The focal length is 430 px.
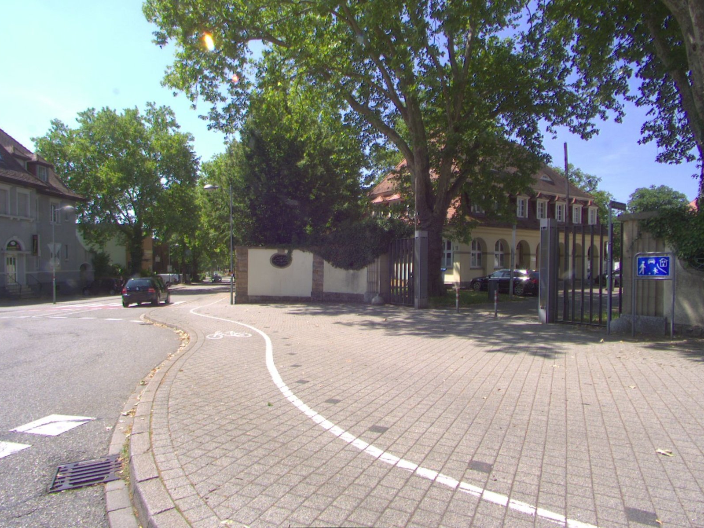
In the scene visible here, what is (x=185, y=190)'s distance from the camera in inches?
1705

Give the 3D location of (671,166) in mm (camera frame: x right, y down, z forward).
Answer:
(12682, -3743, 17865)

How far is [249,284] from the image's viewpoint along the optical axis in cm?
2155

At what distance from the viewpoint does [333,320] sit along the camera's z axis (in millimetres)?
13572

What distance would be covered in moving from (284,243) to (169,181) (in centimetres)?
2413

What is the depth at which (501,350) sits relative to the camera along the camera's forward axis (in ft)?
27.6

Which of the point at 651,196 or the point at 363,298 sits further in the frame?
the point at 651,196

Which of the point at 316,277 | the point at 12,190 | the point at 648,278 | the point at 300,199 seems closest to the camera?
the point at 648,278

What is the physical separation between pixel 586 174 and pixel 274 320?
151ft

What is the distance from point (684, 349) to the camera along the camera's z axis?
8.64 metres

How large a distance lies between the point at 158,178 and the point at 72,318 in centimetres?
3745

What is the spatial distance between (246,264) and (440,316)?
10.7 meters

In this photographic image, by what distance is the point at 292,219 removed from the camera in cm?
2272

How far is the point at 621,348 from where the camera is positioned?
28.6ft

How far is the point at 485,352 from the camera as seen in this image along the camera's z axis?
815 centimetres

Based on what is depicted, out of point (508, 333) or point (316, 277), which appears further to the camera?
point (316, 277)

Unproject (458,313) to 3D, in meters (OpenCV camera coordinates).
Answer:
(3.82, 1.74, 15.77)

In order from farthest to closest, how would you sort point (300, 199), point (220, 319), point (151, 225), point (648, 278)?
point (151, 225) → point (300, 199) → point (220, 319) → point (648, 278)

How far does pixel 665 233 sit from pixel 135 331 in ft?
44.4

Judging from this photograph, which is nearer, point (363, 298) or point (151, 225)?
point (363, 298)

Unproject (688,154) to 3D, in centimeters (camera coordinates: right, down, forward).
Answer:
(1278, -399, 1711)

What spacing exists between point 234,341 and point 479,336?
5.76 m

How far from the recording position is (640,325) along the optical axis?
1089 cm
